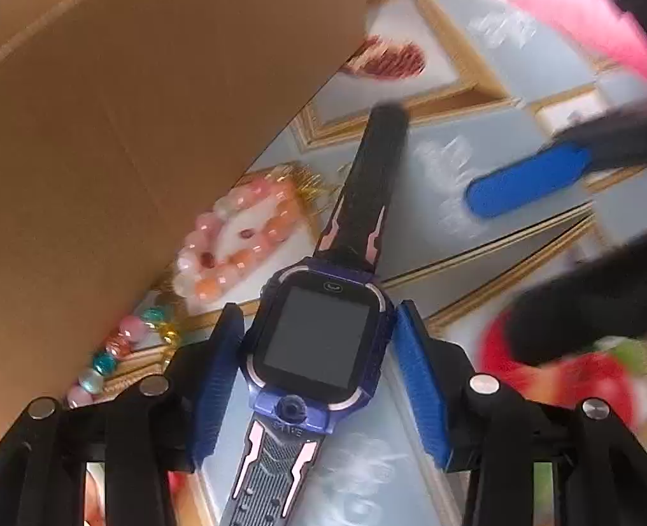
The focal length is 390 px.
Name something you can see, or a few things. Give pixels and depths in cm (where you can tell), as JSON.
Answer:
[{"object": "pink bead bracelet", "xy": [241, 238]}, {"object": "cardboard box", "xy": [95, 129], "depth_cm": 7.5}, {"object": "multicoloured bead bracelet", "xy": [120, 352]}]

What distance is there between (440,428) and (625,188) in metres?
0.17

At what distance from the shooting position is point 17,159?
0.06 m

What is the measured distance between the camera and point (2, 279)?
0.07 meters

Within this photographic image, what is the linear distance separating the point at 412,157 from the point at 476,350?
0.08 meters

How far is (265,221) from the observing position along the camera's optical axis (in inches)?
5.66

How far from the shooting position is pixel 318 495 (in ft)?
0.35

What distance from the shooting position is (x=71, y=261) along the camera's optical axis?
89mm

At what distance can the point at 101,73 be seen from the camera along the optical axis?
2.67 inches

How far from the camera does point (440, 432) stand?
0.07m

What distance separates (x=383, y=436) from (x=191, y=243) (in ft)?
0.30

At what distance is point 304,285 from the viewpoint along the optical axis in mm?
113

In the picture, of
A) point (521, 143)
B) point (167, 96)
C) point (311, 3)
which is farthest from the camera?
point (521, 143)

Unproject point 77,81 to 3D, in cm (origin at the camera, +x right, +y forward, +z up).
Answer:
(-5.2, 6.3, 3.7)

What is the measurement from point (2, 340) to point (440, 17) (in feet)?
0.86

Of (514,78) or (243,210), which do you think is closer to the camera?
(243,210)

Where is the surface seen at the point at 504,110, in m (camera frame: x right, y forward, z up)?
(0.091, 0.170, 0.074)

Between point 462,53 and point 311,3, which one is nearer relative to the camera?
point 311,3
